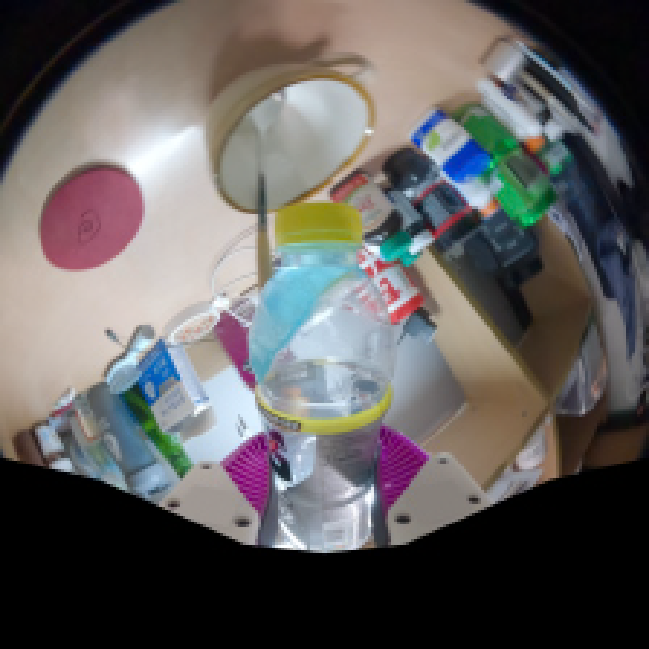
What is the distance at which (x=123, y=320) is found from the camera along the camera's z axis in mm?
238

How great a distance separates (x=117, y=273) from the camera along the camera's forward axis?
173 mm

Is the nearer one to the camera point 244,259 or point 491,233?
point 244,259

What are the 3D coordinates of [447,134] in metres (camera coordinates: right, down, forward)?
(0.138, -0.214, 0.199)

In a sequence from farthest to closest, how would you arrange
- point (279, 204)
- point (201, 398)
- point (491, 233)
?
point (491, 233), point (201, 398), point (279, 204)

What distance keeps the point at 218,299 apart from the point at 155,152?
0.280 meters

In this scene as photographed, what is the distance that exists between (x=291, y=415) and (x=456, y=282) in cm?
40.9

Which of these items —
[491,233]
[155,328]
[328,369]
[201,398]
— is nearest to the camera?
[328,369]

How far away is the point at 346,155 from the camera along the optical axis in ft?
0.458

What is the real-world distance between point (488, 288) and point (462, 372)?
341mm

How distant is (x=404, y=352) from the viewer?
665 millimetres

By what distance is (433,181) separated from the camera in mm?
338

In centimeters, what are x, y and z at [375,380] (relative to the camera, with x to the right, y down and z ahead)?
(1.8, 2.1, 9.0)

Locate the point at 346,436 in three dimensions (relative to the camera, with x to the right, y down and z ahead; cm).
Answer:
(0.8, 4.2, 8.8)

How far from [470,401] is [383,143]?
571mm

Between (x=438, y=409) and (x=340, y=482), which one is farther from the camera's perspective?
(x=438, y=409)

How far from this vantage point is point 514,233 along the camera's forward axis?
1.263 feet

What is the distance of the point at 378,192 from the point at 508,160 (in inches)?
7.48

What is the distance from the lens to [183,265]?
24.6cm

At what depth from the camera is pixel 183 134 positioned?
0.356ft

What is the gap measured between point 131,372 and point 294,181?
15.62 inches

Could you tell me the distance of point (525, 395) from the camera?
1.057 ft

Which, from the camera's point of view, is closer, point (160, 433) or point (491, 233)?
point (160, 433)
